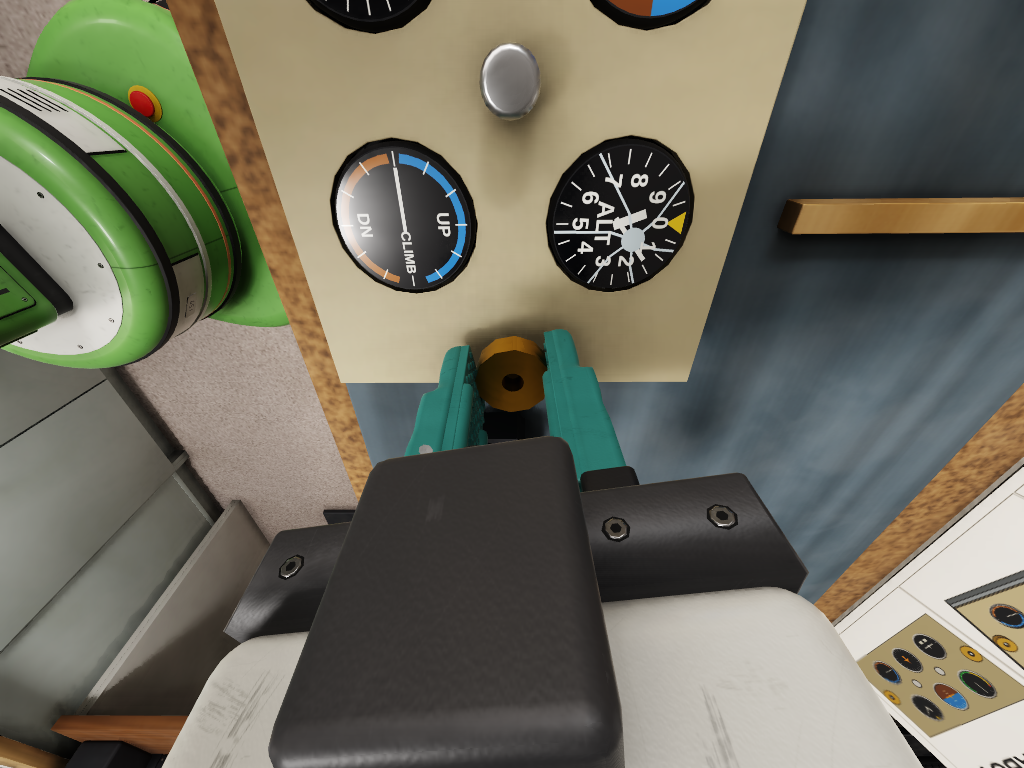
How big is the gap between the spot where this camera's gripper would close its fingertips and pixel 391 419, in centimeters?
11.5

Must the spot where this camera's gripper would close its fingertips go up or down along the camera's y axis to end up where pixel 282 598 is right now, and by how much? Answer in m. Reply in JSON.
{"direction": "down", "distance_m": 0.045}

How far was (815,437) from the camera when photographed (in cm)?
24.6

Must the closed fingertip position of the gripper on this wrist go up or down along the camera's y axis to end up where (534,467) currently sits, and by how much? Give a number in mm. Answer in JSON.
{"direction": "down", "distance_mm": 19}

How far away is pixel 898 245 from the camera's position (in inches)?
6.91

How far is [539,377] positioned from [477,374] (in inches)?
0.96

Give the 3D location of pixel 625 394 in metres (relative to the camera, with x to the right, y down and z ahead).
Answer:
(0.068, 0.006, 0.226)

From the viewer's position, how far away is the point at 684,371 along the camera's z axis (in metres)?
0.170

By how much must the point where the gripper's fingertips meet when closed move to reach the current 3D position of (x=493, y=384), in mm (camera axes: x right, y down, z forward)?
(-8, 8, -9)

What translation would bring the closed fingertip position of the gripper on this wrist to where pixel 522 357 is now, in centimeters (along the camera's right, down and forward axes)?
(0.4, -0.3, -1.6)

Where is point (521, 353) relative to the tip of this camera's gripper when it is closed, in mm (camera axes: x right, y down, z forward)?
(3, -4, -17)

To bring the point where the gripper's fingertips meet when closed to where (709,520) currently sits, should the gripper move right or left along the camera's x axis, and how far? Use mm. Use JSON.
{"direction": "right", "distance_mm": 33}

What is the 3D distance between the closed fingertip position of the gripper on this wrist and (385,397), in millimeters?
105

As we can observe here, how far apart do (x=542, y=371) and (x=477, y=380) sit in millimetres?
26

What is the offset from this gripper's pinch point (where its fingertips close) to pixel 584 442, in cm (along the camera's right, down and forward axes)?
(1.8, 2.2, -6.3)

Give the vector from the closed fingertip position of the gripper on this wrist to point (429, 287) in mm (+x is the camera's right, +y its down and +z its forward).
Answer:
(-32, -30, -11)

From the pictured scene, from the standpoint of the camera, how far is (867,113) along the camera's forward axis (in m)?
0.147

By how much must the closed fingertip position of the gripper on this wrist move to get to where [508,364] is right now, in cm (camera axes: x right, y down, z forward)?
(-0.2, 0.0, -1.4)

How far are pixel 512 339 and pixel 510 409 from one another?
0.097ft

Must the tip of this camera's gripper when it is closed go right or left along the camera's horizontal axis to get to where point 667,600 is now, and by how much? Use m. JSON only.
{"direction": "right", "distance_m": 0.023}
